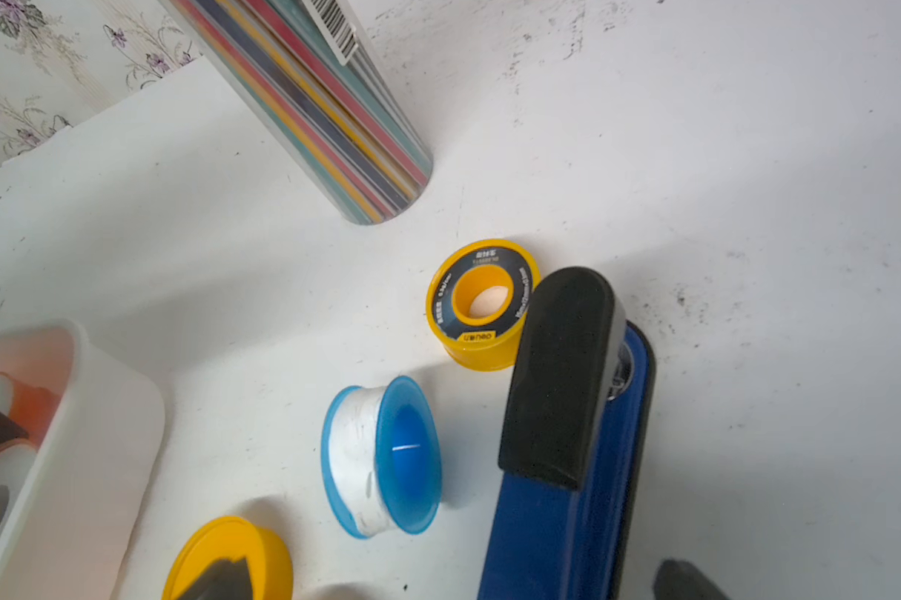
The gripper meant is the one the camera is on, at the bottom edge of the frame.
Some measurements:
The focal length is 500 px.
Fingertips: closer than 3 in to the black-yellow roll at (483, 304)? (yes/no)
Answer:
No
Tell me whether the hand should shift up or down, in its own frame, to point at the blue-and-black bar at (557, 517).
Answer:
down
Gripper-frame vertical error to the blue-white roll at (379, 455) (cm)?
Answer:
down by 3.0
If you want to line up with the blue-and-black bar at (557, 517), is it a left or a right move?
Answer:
right
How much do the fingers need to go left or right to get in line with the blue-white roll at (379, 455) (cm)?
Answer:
left by 2.2
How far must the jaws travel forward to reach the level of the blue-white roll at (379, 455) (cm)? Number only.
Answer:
6.7
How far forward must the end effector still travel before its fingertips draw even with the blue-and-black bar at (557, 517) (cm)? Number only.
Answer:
3.7
